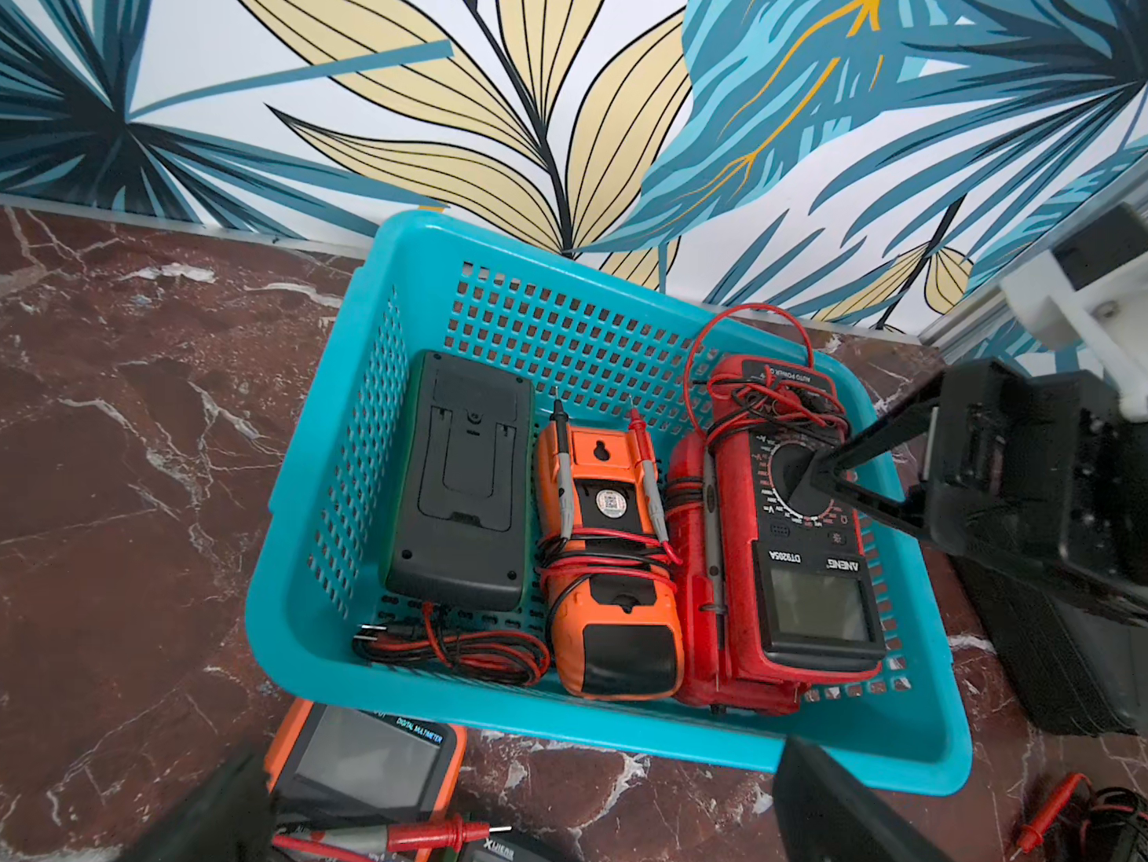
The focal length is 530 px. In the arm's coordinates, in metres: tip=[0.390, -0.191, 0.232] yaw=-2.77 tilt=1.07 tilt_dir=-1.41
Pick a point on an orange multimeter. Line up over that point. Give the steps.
Orange multimeter: at (367, 760)
Spot straight below the gripper: (387, 802)
Offset right in the picture ≈ -0.011 m
Offset up in the picture ≈ 0.015 m
Picture right, in the arm's axes = (cos(yaw), sin(yaw)) = (cos(-2.77), sin(-2.77)) = (-0.932, -0.363)
Picture up, in the arm's axes = (-sin(yaw), cos(yaw)) = (0.363, -0.932)
Move = offset right · picture right + offset up · picture up = -0.011 · (-0.932, -0.363) + 0.015 · (0.363, -0.932) = (0.016, -0.010) m
New position = tip + move = (0.390, -0.191) + (0.016, -0.010) = (0.406, -0.201) m
Length of the move = √(0.016² + (-0.010)²) = 0.019 m
Lined up before the move (within 0.02 m)? 0.019 < 0.02, so yes
